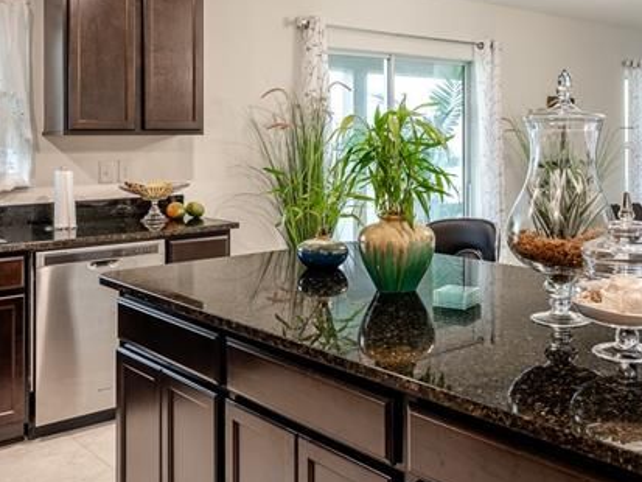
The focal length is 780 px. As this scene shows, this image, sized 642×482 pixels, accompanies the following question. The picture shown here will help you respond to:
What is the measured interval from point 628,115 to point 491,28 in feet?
6.94

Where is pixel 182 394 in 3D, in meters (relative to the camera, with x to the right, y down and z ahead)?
(-0.38, 0.42, 2.35)

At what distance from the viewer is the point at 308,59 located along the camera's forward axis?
198 inches

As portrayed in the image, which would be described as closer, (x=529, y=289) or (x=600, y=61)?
(x=529, y=289)

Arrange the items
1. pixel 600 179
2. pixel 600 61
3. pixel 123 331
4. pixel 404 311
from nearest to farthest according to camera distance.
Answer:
1. pixel 600 179
2. pixel 404 311
3. pixel 123 331
4. pixel 600 61

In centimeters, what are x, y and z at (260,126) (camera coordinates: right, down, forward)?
(-36, -73, 494)

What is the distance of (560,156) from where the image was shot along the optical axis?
1686 millimetres

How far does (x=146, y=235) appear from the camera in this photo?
3.95 meters

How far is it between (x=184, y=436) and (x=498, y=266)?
3.82ft

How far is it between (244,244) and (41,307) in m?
1.49

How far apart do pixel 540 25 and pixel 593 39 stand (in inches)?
30.5

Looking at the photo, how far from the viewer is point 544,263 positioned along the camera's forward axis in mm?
1696

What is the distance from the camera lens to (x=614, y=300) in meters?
1.45

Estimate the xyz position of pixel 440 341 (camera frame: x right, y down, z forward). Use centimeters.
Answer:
(27, 22, 176)

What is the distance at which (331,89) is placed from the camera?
5276mm

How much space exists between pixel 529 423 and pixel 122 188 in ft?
11.6

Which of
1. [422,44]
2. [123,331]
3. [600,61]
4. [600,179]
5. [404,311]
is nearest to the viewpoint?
[600,179]

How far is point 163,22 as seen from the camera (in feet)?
13.7

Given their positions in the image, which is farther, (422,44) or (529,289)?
(422,44)

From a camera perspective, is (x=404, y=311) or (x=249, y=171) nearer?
(x=404, y=311)

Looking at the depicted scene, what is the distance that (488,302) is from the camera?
2.15 metres

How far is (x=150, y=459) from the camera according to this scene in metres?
2.56

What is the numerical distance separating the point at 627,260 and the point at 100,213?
3.39 meters
